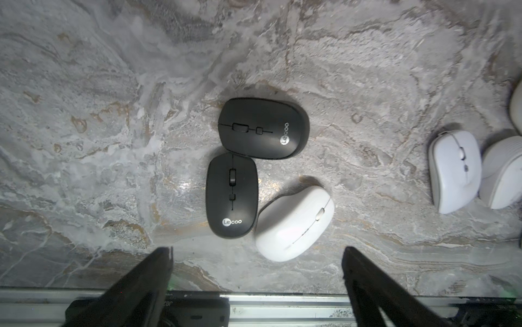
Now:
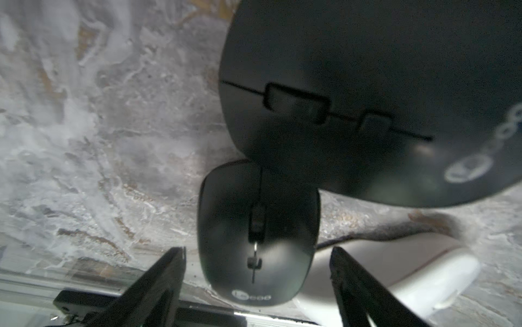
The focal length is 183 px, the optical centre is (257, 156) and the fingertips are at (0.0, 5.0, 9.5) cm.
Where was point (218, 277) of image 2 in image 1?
[215, 214]
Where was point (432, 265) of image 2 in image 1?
[307, 194]
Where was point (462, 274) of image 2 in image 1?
[320, 198]
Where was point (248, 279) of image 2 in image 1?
[229, 208]
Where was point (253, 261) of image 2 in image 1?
[231, 196]
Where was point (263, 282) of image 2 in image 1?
[237, 208]
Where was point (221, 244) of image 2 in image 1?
[217, 190]
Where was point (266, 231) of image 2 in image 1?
[236, 182]
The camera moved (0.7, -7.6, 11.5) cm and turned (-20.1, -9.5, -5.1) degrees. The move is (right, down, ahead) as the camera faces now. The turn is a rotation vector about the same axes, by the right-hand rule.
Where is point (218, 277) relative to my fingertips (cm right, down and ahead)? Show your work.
Match in image 1: (215, 214)
Lens distortion: small
Corrected for the turn = (215, 214) rotated by (20.1, 9.5, 5.1) degrees = (246, 145)
Disparity in y = 145 − 277 = -132 px
Pixels from centre = 145 − 156 = -11 px
Depth = (focal length × move down − pixels from centre × move ahead) / disparity = (183 × (-7.6) − (-11) × 11.5) / (-132) = (-1390.8 − (-126.5)) / (-132) = -1264.3 / (-132) = 9.6 cm
Right of the camera ≈ -2.0 cm
Down from the camera ≈ 5.9 cm
Offset = (right, down, depth) − fingertips = (-2.0, 5.9, 9.6) − (0.0, 5.0, 9.5) = (-2.0, 0.9, 0.1) cm
Between the fingers? maybe
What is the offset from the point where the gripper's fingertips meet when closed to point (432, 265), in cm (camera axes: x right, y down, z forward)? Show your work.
Match in image 1: (307, 194)
Lens distortion: small
Corrected for the turn = (307, 194) rotated by (20.1, 9.5, 5.1) degrees = (340, 135)
Disparity in y = 135 − 265 = -130 px
Pixels from centre = 135 − 156 = -21 px
Depth = (focal length × move down − pixels from centre × move ahead) / disparity = (183 × (-7.6) − (-21) × 11.5) / (-130) = (-1390.8 − (-241.5)) / (-130) = -1149.3 / (-130) = 8.8 cm
Right of the camera ≈ 8.5 cm
Down from the camera ≈ 5.0 cm
Offset = (right, down, depth) − fingertips = (8.5, 5.0, 8.8) − (0.0, 5.0, 9.5) = (8.5, 0.0, -0.7) cm
Between the fingers? no
